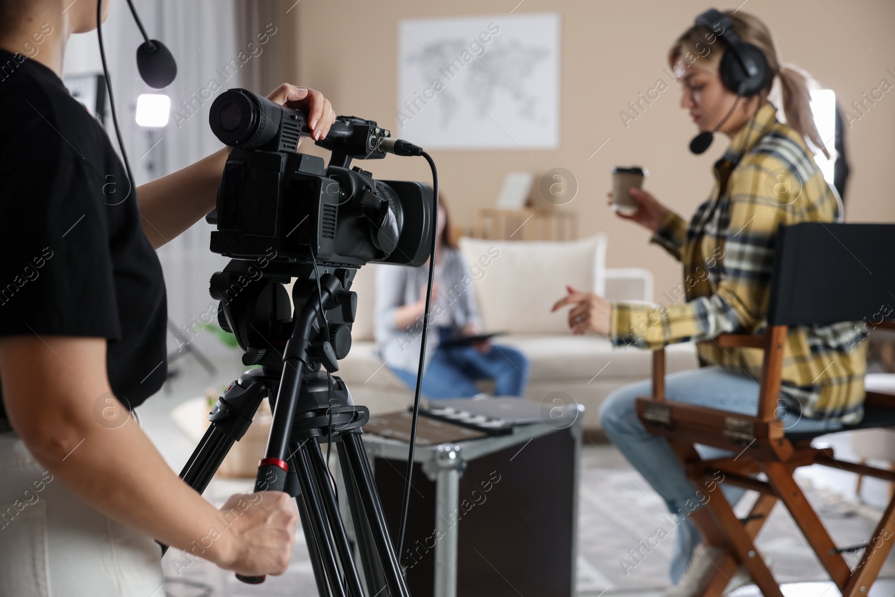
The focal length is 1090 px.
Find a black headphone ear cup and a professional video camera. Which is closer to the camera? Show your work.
Black headphone ear cup: at (740, 73), depth ~ 217.3 cm
Professional video camera: at (311, 192), depth ~ 136.8 cm
Compare the depths: 136.8 < 217.3
Answer: professional video camera
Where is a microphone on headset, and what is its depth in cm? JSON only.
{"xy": [710, 135], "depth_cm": 227.5}
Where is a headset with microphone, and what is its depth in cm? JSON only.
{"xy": [733, 69], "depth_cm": 217.7}
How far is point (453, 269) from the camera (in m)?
3.429
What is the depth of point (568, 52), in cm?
524.9
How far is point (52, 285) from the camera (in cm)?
118.6
